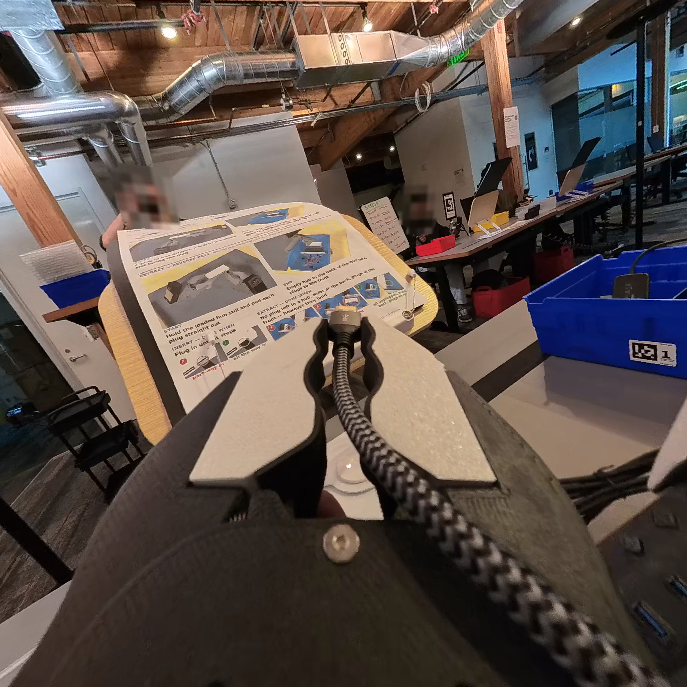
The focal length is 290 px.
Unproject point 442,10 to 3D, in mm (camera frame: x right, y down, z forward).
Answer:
(1189, -4010, 3475)

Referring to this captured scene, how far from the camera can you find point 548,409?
359 mm

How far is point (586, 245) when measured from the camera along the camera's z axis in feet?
11.362

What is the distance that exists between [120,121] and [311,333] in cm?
322.5

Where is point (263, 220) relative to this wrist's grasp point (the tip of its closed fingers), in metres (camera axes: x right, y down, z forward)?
(-0.116, -0.168, 0.277)

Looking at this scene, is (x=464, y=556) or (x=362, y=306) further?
(x=362, y=306)

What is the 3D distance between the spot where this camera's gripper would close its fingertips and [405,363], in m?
0.053

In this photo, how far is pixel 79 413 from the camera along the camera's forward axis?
1.673 m

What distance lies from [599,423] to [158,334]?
0.474 m

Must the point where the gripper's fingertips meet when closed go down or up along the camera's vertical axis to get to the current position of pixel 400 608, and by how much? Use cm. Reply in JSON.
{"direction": "down", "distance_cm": 4.9}

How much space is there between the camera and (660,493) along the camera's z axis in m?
0.176

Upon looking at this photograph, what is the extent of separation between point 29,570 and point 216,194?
408.0 cm

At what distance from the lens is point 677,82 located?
469.8 centimetres

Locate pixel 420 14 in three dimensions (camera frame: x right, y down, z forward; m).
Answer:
(0.900, -3.822, 3.348)

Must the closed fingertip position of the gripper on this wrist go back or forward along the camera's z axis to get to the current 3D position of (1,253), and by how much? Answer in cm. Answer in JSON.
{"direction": "forward", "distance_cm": 257.9}

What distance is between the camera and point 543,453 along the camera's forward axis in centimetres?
30.7

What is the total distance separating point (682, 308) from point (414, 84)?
227.95 inches

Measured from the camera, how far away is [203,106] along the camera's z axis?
3167mm

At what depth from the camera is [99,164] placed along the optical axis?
3147 millimetres

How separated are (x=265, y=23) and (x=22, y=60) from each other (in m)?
2.194

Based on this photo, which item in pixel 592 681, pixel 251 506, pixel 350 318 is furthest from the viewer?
pixel 350 318

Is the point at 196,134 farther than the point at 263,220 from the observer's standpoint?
Yes

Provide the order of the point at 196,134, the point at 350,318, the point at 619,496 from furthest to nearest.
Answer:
the point at 196,134
the point at 619,496
the point at 350,318

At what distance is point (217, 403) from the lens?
0.266 ft

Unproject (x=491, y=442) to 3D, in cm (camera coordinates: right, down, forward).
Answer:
(3.6, 2.4, 7.0)

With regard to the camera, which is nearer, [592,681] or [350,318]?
[592,681]

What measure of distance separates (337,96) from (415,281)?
5.744 meters
